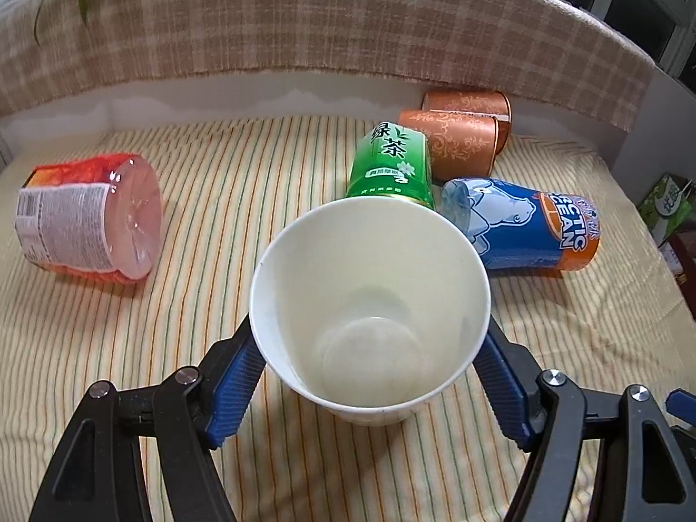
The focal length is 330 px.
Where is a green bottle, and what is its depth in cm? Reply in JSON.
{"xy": [391, 164], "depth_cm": 20.9}
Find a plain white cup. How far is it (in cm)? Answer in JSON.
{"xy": [370, 293], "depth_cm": 14.3}
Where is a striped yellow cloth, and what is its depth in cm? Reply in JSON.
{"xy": [326, 494], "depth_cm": 12.6}
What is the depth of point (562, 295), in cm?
23.7
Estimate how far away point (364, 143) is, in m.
0.25
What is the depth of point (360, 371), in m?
0.14
